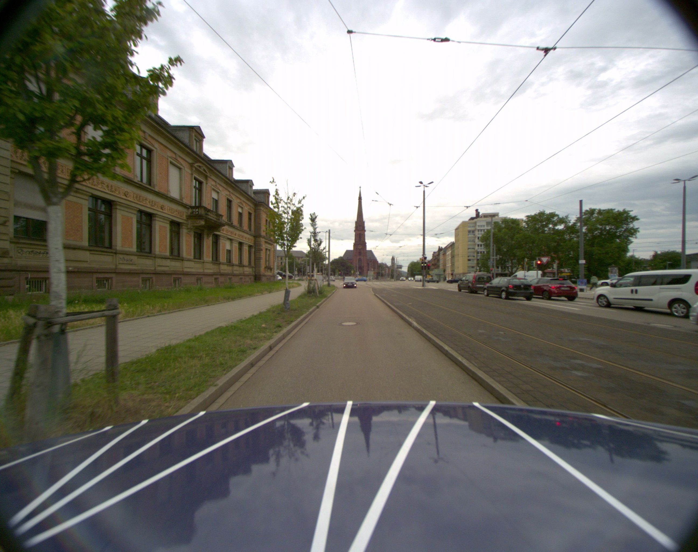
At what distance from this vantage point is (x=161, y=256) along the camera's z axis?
16432 mm

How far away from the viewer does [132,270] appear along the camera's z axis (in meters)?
14.2

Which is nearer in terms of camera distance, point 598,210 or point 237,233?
point 237,233

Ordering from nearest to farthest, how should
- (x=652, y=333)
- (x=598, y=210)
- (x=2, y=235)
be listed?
(x=652, y=333) → (x=2, y=235) → (x=598, y=210)

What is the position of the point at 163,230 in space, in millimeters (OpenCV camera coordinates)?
(-12657, -3284, 16605)

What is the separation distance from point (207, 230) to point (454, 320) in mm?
21465

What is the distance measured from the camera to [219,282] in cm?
2350

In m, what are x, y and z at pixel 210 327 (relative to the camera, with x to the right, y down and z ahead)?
(-4.23, 1.46, 7.40)

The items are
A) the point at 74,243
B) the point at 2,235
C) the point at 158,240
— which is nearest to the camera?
the point at 2,235

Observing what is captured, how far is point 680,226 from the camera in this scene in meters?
32.0

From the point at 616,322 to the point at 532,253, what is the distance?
280 ft

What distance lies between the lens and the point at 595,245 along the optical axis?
57672 mm

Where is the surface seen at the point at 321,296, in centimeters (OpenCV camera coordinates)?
(-194, 123, 1675)

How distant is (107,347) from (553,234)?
81.3 meters

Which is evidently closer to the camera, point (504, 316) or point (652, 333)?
point (652, 333)

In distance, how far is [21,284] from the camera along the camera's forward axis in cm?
944

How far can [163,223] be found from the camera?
16503 millimetres

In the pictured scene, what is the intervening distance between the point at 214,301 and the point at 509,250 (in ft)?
261

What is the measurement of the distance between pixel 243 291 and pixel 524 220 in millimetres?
83500

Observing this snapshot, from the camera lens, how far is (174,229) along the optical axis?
18.4 metres

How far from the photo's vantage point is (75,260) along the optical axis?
1125 centimetres

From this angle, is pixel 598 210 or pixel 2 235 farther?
pixel 598 210

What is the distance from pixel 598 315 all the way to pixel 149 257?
23515 millimetres
